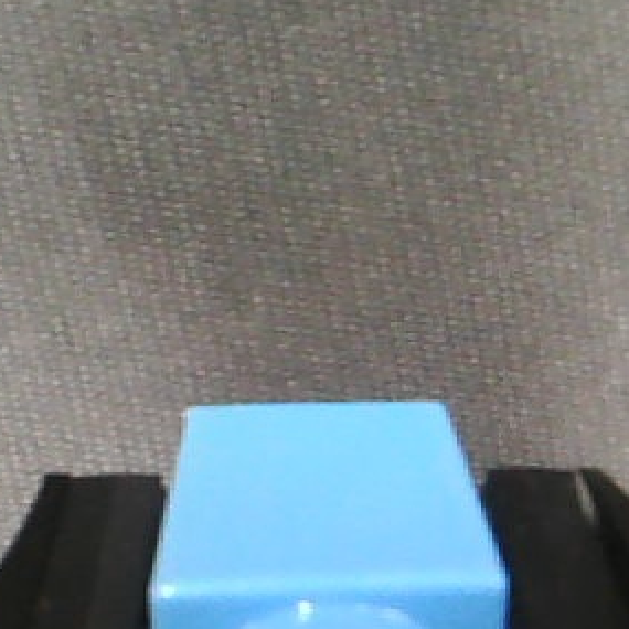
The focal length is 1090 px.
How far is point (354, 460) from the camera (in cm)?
10.2
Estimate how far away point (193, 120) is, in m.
0.171
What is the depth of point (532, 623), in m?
0.088
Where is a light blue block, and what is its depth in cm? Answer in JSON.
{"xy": [327, 594], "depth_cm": 8.5}
